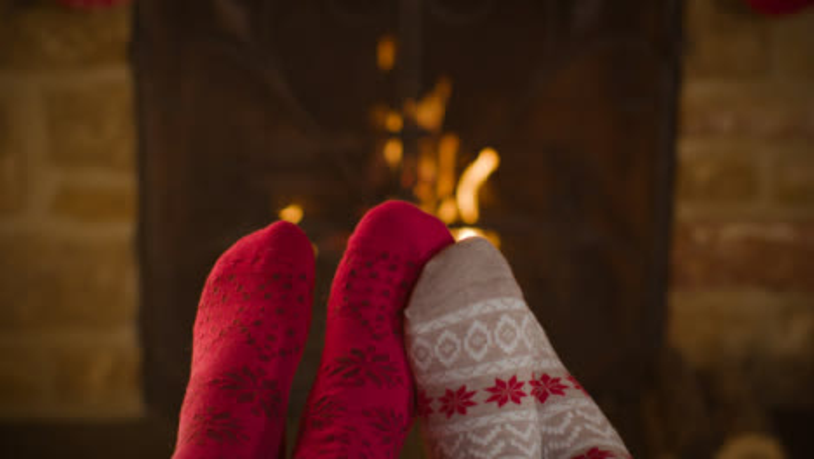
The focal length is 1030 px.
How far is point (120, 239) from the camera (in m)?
1.805
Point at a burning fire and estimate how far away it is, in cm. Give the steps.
Position in the image: (428, 157)
Opposite edges: (376, 49), (498, 246)
Apparent span = √((498 − 376)² + (246 − 49)²) = 232 px
Physical span ≈ 40.0 cm
Depth = focal length × physical span ÷ apparent span = 1030 × 40.0 ÷ 232 = 177.6 cm
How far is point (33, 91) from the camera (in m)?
1.763
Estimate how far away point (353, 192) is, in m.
1.792
